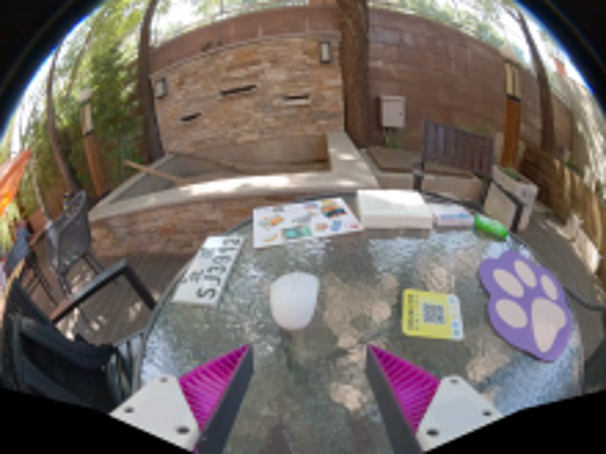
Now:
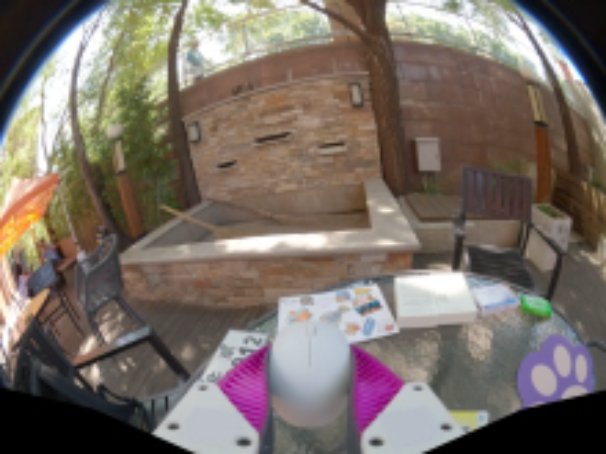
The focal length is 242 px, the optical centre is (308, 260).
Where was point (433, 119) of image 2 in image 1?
[401, 80]
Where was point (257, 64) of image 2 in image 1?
[228, 23]
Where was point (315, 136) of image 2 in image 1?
[280, 89]
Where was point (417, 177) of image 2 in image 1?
[379, 132]
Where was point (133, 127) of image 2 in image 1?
[102, 89]
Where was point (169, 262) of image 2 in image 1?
[136, 212]
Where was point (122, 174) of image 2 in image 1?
[89, 135]
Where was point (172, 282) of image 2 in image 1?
[138, 232]
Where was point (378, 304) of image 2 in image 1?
[343, 211]
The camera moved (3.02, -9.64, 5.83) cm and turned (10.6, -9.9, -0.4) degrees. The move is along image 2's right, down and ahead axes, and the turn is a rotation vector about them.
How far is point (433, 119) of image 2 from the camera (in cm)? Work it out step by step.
Same point in image 1: (401, 80)
Lens distortion: too large to triangulate
Estimated depth ≈ 248.6 cm
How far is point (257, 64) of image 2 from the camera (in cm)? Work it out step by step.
Same point in image 1: (228, 23)
Lens distortion: too large to triangulate
Estimated depth ≈ 246.8 cm
